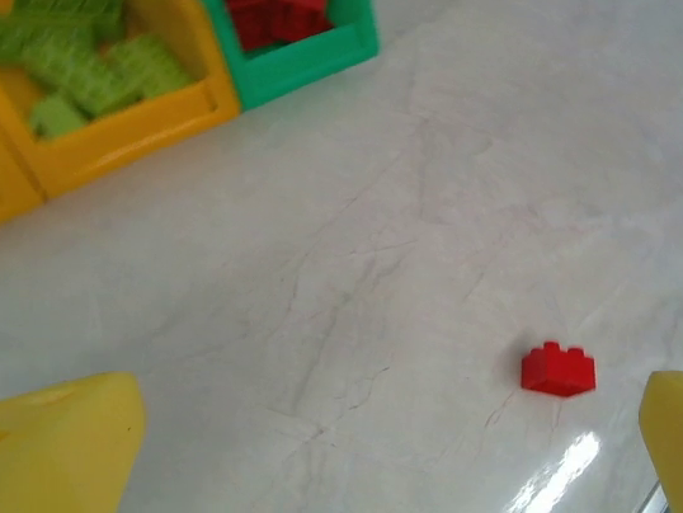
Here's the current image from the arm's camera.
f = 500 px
Should the gripper go up or down in the frame to retreat from the green container near (265, 74)?
(1) up
(2) down
(2) down
Does forward motion of 53 cm put the gripper's fingertips on the near side of the point level with the green container near (265, 74)?
(1) Yes
(2) No
(2) No
To align with the stationary gripper, must the green container near (265, 74) move right?
(1) Yes
(2) No
(1) Yes
